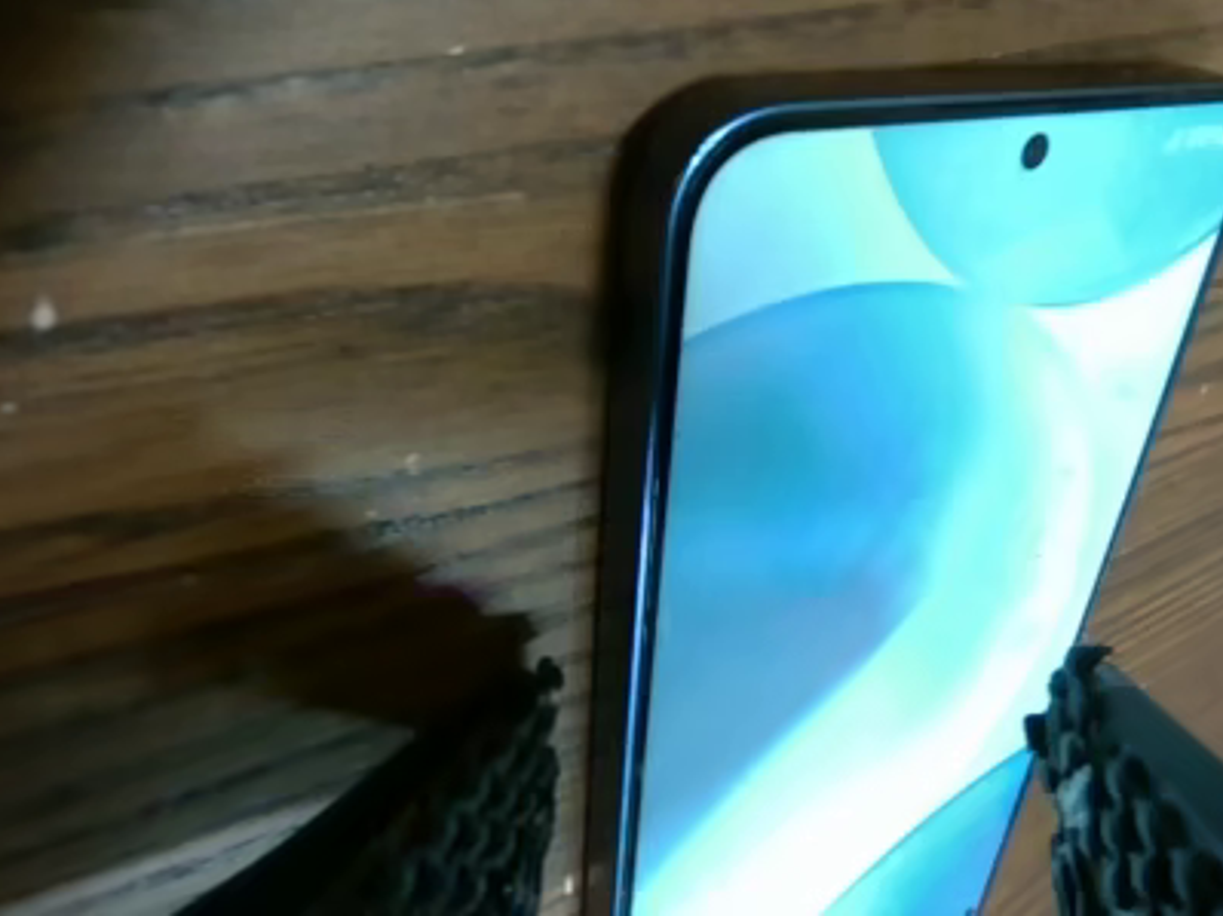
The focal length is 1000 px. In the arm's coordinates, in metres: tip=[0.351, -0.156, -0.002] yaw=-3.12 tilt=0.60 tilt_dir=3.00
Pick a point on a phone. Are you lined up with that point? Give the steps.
Phone: at (804, 794)
Spot straight below the gripper: (716, 677)
Offset right in the picture ≈ 0.011 m
Offset up in the picture ≈ -0.028 m
Picture right, in the arm's axes = (cos(yaw), sin(yaw)) = (cos(-3.12), sin(-3.12)) = (-1.000, -0.022)
Picture up, in the arm's axes = (-sin(yaw), cos(yaw)) = (0.022, -1.000)
Move = offset right · picture right + offset up · picture up = 0.011 · (-1.000, -0.022) + (-0.028) · (0.022, -1.000) = (-0.012, 0.028) m
Goal = tip + move = (0.351, -0.156) + (-0.012, 0.028) = (0.339, -0.128) m
Length of the move = √((-0.012)² + 0.028²) = 0.030 m
Lined up (within 0.02 m)? 0.030 ≥ 0.02, so no
